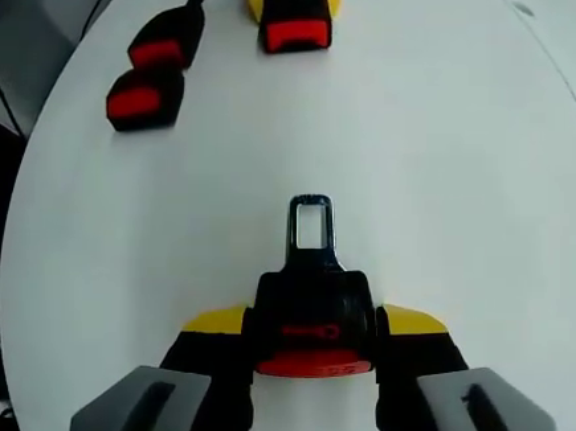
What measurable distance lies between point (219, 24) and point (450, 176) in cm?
23.6

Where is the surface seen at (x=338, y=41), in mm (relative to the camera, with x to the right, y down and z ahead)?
(40, -142, 195)

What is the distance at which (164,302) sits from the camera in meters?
0.139

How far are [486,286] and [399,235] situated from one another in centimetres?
6.5

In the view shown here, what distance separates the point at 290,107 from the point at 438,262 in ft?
0.435

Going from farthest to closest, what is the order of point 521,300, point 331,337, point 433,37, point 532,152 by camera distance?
1. point 433,37
2. point 532,152
3. point 521,300
4. point 331,337

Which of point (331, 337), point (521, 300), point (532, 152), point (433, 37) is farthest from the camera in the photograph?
point (433, 37)

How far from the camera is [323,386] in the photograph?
122mm

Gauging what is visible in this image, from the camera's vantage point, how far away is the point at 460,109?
0.169 meters

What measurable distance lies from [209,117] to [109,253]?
11.2 centimetres

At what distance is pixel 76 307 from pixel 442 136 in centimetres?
27.1

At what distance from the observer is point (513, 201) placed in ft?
0.473

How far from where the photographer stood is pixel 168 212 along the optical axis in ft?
0.510

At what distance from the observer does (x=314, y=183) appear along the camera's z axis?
0.156m

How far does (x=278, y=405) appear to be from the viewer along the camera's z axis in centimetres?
12.0

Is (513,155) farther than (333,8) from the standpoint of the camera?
No

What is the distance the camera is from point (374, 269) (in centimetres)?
13.9

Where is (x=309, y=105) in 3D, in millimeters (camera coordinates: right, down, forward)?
(14, -73, 174)

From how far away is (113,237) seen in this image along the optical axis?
152 millimetres

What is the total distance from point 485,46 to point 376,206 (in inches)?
9.06

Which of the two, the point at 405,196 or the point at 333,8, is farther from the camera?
the point at 333,8

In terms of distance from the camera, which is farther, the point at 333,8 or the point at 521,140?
the point at 333,8

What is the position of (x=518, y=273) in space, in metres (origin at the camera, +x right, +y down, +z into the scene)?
(0.144, 0.041, 0.130)
